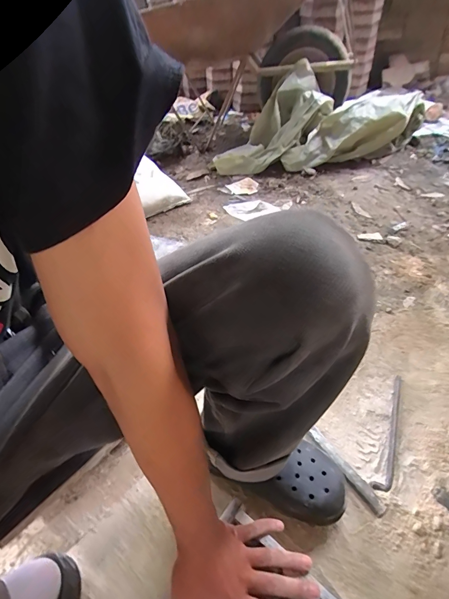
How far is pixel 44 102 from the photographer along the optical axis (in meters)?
0.156

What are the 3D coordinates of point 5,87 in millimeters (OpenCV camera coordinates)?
(-97, -94, 153)

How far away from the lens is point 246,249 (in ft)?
0.754

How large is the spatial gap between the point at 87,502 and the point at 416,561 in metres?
0.505

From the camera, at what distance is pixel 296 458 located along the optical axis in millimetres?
558

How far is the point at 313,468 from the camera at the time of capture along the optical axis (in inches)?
21.57

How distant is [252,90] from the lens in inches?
72.46

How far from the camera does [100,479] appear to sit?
0.528 meters

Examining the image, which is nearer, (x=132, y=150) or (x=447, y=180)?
(x=132, y=150)

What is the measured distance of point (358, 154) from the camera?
132.1 cm

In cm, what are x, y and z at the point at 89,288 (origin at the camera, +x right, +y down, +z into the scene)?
(-8.0, -0.6, 20.4)

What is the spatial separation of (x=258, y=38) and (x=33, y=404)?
4.353 ft

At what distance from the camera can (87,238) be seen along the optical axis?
19.0 centimetres

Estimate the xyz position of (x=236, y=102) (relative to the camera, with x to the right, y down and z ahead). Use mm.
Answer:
(68, -1104, 1925)

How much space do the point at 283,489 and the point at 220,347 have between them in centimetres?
38.4

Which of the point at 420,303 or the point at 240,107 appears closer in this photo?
the point at 420,303

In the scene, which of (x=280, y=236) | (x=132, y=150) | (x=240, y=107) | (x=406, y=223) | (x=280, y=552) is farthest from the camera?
(x=240, y=107)

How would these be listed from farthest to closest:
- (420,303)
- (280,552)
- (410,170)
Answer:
(410,170), (420,303), (280,552)

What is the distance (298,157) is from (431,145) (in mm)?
614

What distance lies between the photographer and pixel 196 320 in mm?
252

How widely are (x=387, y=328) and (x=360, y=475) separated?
0.345 m

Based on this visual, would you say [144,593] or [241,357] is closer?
[241,357]

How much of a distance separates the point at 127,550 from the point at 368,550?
0.372 metres
